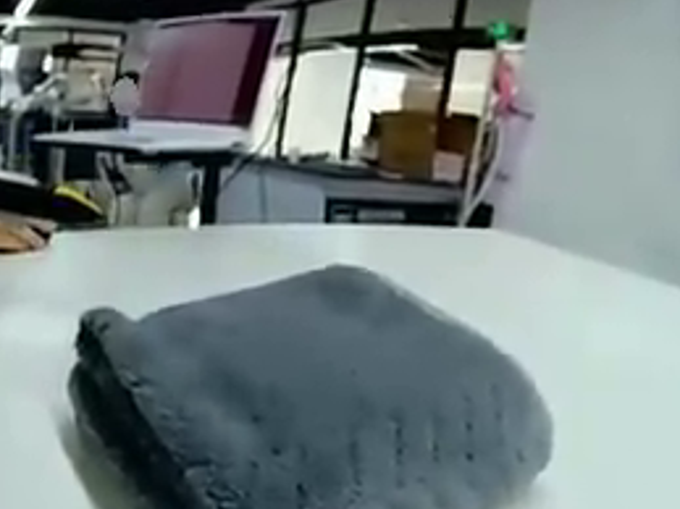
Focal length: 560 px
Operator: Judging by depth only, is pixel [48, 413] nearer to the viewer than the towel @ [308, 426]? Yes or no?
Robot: No.
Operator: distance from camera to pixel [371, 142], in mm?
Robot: I'd say 3970 millimeters.
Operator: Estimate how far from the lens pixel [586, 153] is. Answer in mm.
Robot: About 2667 millimeters.
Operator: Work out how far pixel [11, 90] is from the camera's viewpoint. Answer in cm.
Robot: About 529.1 centimeters.
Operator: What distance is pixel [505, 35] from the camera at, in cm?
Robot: 369.8 centimeters.
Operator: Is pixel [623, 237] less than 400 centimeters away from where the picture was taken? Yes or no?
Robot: Yes.
